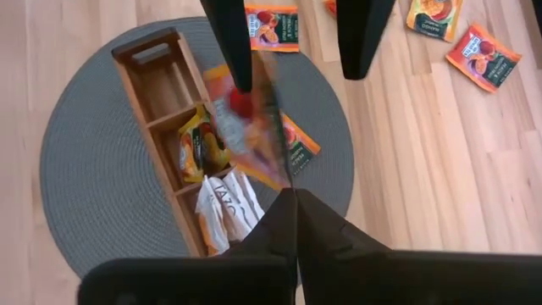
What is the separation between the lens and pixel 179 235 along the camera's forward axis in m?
0.318

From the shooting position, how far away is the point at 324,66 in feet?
1.144

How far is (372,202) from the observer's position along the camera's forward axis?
0.330 meters

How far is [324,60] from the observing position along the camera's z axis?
350 millimetres

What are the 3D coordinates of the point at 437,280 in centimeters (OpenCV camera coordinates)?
(2.2, 1.7, 3.5)

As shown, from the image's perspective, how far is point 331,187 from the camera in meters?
0.328

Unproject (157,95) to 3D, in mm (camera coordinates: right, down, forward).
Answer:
(-134, -70, 329)

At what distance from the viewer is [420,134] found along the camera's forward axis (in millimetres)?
341

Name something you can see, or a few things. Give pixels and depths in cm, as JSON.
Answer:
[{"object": "yellow-orange sachet", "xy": [199, 144], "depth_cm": 29.5}, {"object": "wooden tray", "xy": [141, 80], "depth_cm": 32.2}]

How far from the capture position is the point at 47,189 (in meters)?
0.322

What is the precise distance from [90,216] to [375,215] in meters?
0.337

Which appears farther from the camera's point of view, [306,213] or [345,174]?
[345,174]

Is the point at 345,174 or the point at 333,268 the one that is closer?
the point at 333,268

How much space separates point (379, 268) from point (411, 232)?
332mm

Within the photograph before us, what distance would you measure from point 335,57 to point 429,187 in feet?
0.655

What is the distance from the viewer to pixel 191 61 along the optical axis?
0.961 ft

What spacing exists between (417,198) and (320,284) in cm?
31.0
